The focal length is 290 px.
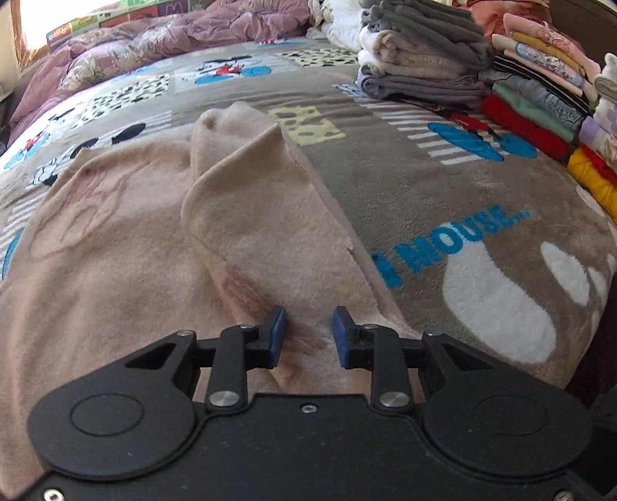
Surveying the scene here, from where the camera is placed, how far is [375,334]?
0.094 meters

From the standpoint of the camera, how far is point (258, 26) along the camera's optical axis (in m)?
0.985

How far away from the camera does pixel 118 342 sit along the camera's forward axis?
0.466 feet

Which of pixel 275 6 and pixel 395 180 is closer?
pixel 395 180

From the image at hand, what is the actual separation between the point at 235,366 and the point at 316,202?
0.455 ft

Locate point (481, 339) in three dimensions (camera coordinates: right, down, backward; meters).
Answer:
(0.116, 0.062, -0.161)

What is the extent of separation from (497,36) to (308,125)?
40.2cm

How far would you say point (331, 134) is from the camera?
335 millimetres

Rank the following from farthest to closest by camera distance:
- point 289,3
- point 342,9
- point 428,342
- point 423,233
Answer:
point 289,3 → point 342,9 → point 423,233 → point 428,342

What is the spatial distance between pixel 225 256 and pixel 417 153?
25.8 centimetres

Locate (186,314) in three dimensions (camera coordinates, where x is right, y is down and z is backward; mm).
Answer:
(-75, 40, -158)

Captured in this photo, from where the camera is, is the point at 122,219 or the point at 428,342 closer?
the point at 428,342

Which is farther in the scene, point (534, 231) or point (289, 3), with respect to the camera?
point (289, 3)

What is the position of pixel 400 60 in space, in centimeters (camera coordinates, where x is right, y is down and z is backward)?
(15.7, -32.9, -40.7)

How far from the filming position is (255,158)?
8.37 inches

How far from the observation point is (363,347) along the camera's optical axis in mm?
93

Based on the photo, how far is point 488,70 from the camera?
1.248ft

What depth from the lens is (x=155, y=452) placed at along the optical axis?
4.0 centimetres

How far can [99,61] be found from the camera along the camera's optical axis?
30.71 inches

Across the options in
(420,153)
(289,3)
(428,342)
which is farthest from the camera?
(289,3)

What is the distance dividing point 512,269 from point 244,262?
0.690 feet

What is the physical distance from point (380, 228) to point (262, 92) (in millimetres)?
366

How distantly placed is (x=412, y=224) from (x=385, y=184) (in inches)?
2.27
